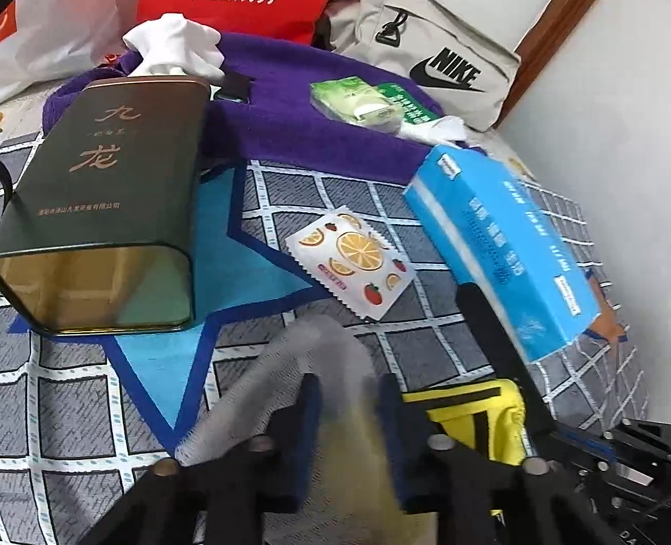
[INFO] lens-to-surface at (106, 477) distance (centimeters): 7.6
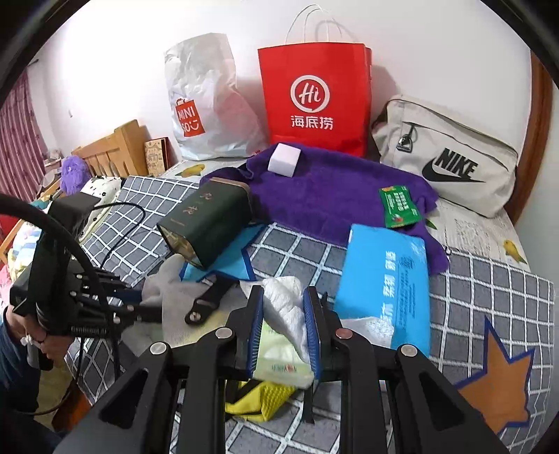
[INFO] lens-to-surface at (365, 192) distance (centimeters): 36.0
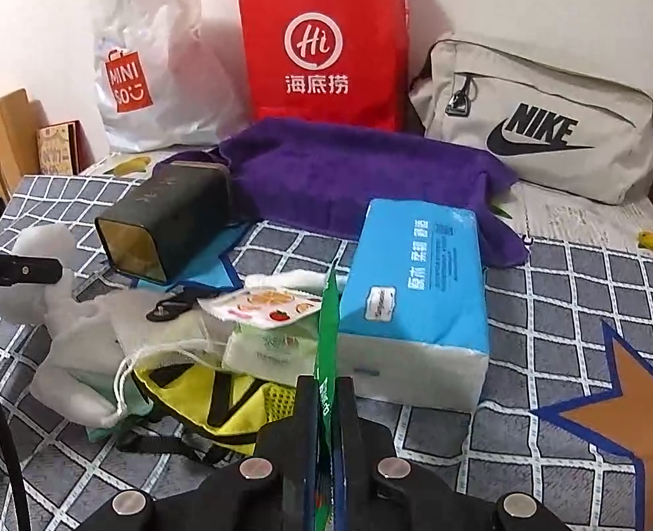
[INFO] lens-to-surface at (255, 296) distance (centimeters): 23.7
